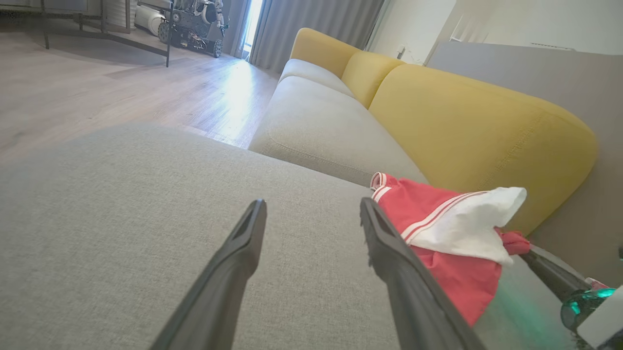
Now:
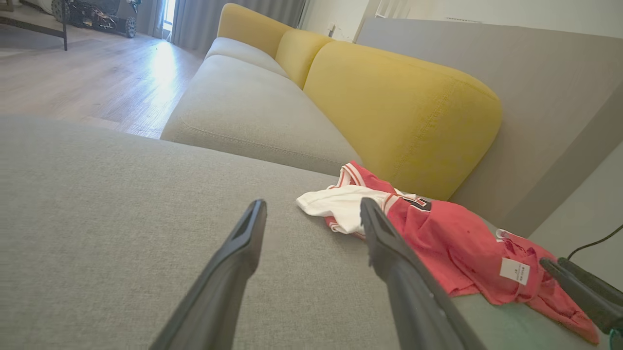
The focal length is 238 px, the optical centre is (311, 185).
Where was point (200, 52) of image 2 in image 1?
[273, 71]
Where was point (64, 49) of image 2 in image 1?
[166, 66]
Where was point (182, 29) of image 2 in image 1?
[259, 50]
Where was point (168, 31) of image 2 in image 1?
[247, 52]
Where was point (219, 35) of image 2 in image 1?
[292, 56]
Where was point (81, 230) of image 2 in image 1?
[217, 224]
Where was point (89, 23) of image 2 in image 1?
[185, 44]
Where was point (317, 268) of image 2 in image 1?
hidden
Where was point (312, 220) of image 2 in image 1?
hidden
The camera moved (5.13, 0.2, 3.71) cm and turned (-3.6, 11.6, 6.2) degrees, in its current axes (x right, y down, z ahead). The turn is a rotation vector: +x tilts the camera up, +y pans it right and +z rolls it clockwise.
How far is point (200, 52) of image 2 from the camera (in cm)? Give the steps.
Same point in image 1: (273, 71)
Lens distortion: small
Without the rotation = (273, 71) rotated by (3.6, -11.6, -6.2) degrees = (204, 52)
Shift in x = 204 - 200 = 4 px, too small to triangulate
Estimated depth ≈ 306.6 cm
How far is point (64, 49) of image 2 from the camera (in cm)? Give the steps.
Same point in image 1: (166, 66)
Lens distortion: too large to triangulate
Estimated depth ≈ 150.4 cm
